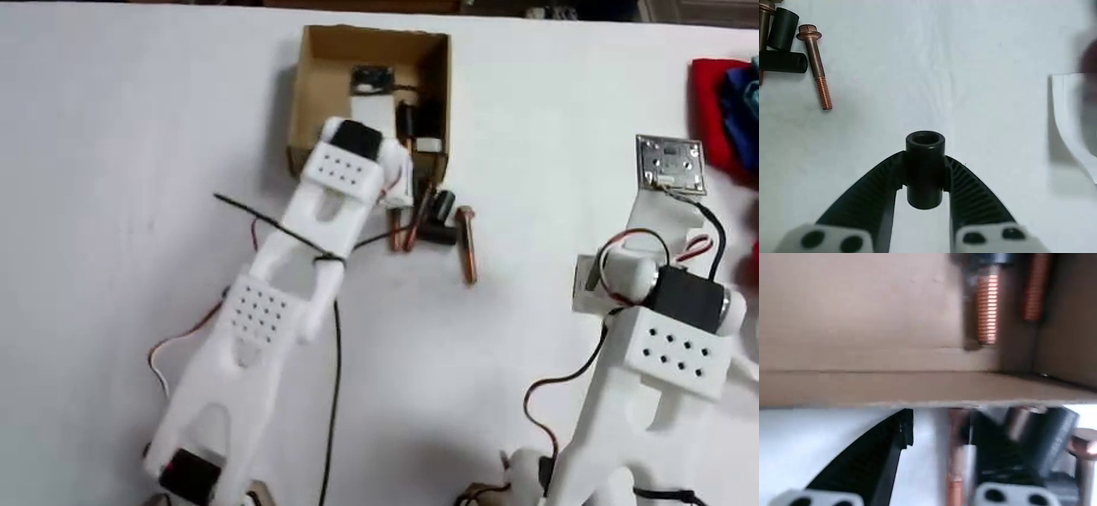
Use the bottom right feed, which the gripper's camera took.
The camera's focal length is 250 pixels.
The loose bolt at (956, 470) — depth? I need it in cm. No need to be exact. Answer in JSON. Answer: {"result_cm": 12}
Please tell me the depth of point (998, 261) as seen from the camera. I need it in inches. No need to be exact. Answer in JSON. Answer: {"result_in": 4}
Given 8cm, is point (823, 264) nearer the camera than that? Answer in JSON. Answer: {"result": false}
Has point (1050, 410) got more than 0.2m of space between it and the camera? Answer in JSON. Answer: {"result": false}
